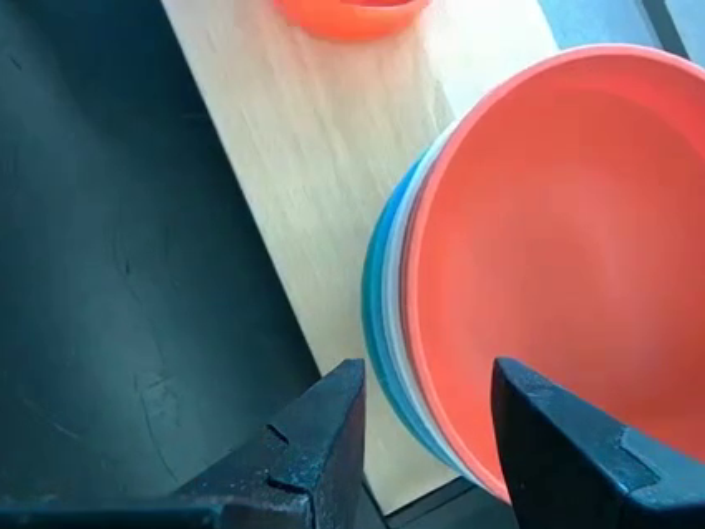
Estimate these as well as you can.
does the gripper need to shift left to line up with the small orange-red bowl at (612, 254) no
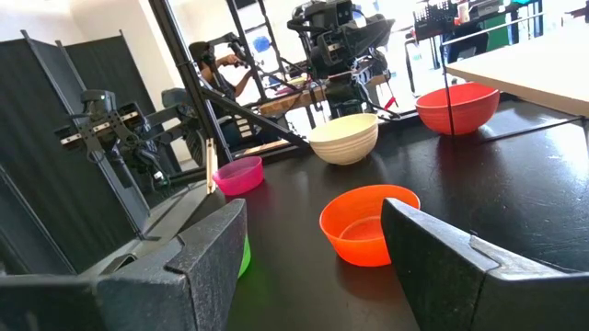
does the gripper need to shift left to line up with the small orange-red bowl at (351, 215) no
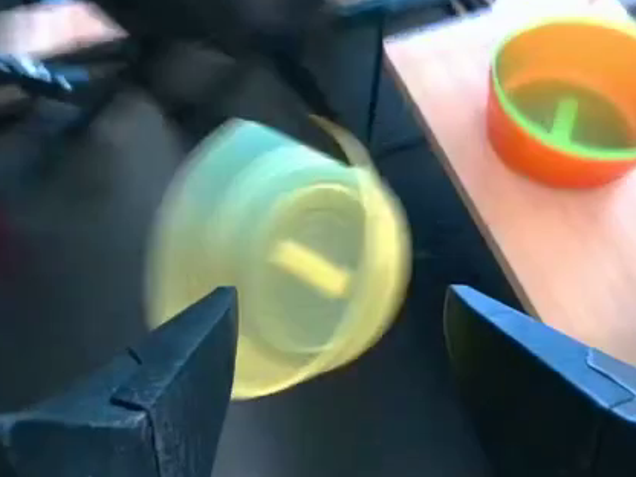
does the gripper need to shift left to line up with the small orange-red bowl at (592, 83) no
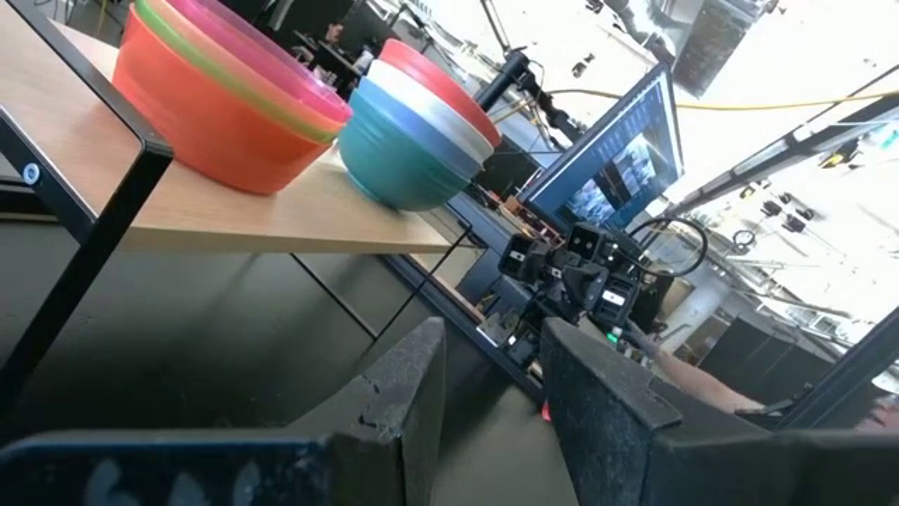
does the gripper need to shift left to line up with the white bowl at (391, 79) yes
